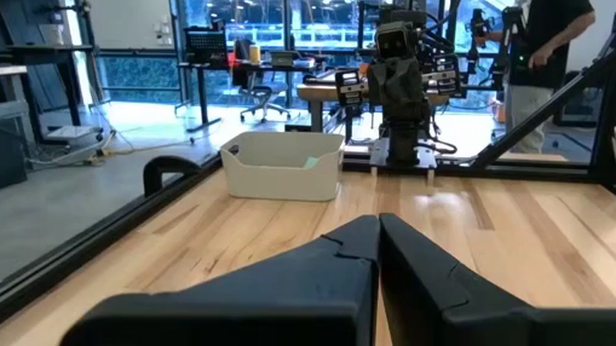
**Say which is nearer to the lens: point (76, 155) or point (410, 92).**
Closer: point (410, 92)

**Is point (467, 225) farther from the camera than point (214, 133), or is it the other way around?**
My answer is point (214, 133).

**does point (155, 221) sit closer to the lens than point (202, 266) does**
Nope.

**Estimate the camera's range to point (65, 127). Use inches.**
It's roughly 162.0 in from the lens.

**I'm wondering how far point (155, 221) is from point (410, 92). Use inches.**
Roughly 16.3 in in a straight line.

